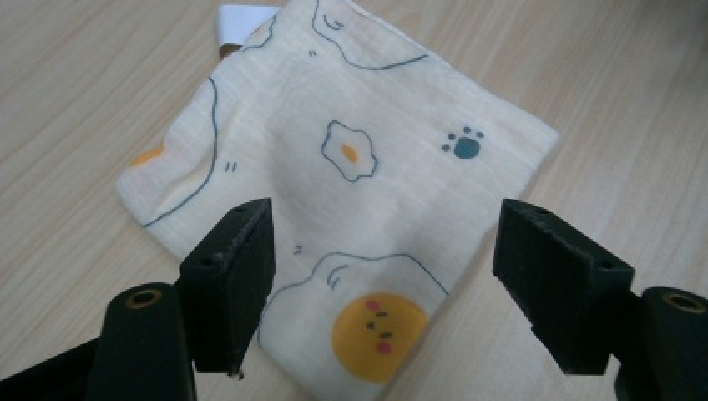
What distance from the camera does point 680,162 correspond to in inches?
6.47

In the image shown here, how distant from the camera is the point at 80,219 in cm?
16.9

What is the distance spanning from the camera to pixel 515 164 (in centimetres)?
15.4

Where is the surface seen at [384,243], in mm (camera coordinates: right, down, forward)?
(13, 18, 149)

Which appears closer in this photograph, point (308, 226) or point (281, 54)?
point (308, 226)

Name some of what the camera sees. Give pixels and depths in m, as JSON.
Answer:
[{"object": "worktop", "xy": [84, 101], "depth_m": 0.193}, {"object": "white tag", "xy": [242, 20], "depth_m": 0.201}, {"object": "folded cloth", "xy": [343, 192], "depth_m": 0.155}]

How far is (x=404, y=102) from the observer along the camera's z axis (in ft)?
0.55

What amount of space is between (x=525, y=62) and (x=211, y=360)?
0.20m

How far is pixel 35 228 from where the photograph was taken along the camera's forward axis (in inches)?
6.62

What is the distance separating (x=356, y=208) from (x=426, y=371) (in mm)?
70

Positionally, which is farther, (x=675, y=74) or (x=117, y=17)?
(x=117, y=17)

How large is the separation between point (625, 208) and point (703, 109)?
70 millimetres

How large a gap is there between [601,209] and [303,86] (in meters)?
0.15

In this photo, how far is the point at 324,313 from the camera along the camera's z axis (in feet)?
0.45

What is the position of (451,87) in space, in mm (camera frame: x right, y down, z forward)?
(45, -51, 163)

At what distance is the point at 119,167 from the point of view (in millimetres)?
178

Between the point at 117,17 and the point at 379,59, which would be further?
the point at 117,17

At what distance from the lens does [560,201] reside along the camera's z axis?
0.528 ft
